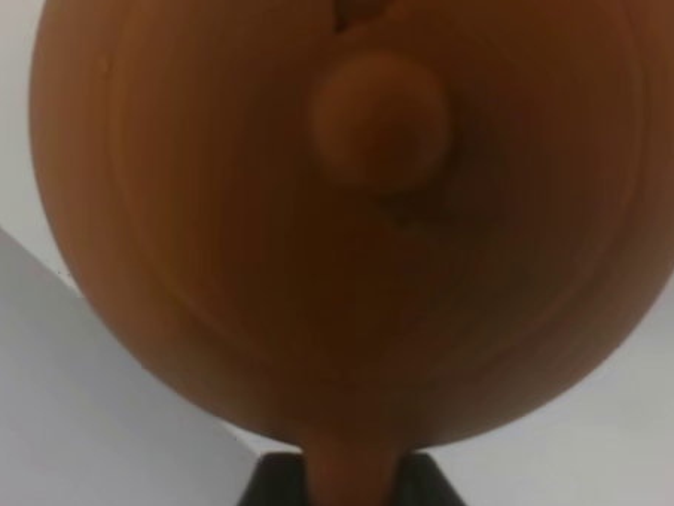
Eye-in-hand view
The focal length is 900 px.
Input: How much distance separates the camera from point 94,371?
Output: 368 millimetres.
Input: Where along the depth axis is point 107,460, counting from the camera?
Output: 370 millimetres.
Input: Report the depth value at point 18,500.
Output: 349 millimetres.
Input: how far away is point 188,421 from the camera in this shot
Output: 366 millimetres.
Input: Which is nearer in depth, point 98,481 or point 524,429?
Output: Point 524,429.
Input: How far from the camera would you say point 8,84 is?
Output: 280 millimetres.
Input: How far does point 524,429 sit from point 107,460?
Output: 179 millimetres.
